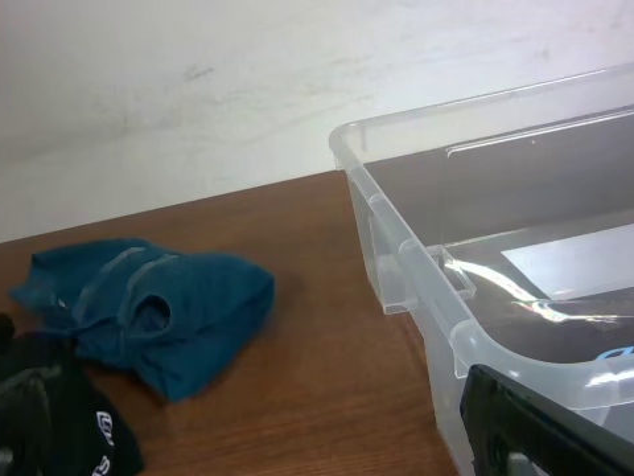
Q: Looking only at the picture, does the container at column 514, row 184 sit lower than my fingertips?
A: no
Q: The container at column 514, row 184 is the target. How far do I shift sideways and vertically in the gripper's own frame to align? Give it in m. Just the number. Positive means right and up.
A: 0.229, -0.052
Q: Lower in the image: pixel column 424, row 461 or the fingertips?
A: pixel column 424, row 461
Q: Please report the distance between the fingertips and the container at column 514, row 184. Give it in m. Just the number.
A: 0.378
